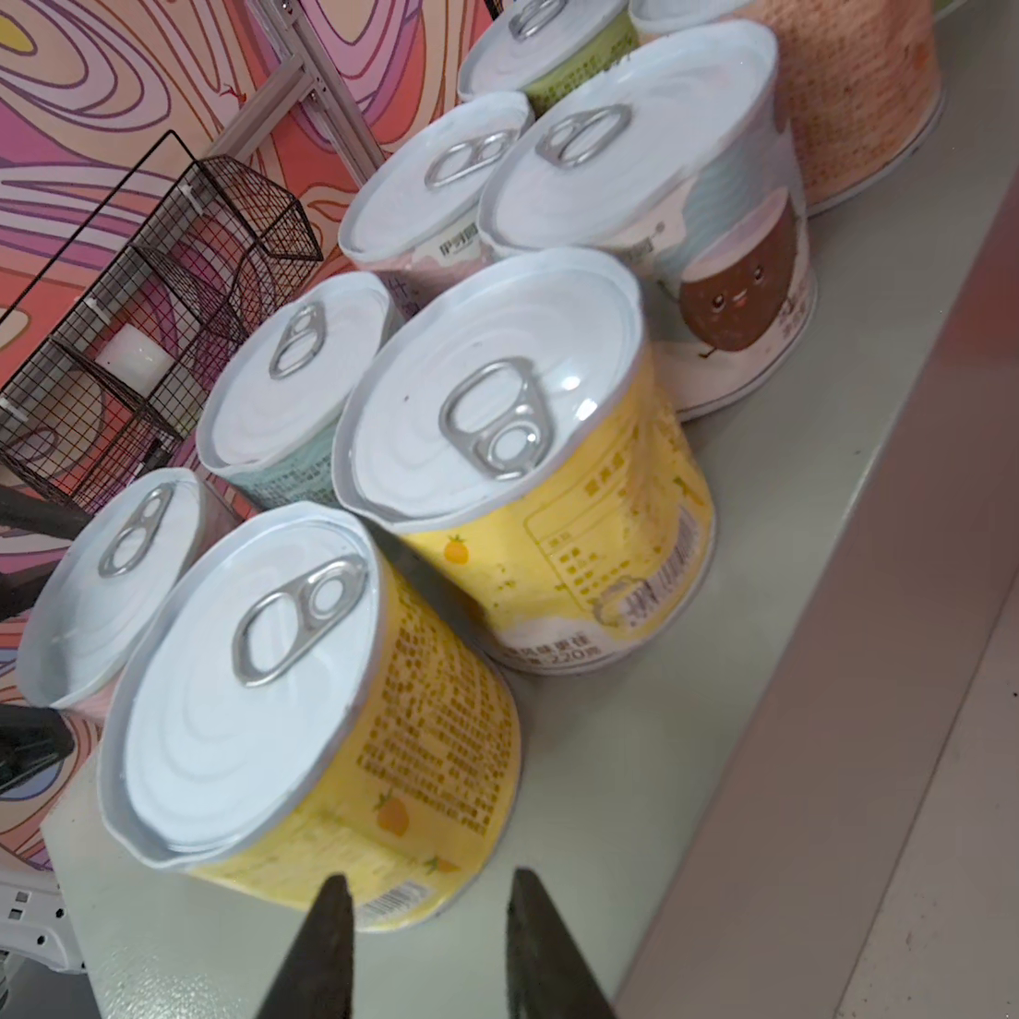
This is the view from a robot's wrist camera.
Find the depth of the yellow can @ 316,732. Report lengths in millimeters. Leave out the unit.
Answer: 107
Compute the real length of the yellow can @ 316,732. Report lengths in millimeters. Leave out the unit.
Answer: 95
